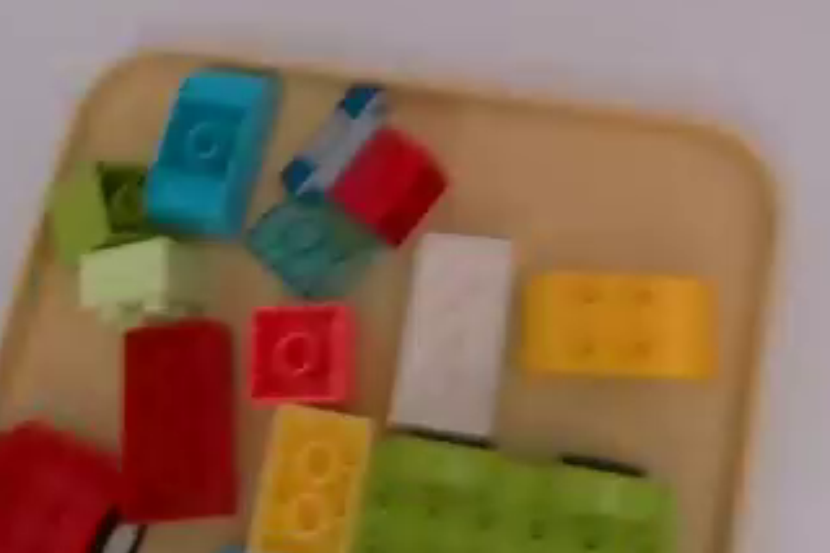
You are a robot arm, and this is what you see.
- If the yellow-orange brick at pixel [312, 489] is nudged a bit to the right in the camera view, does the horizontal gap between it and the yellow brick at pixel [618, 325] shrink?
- yes
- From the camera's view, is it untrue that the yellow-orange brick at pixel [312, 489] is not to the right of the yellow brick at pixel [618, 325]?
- no
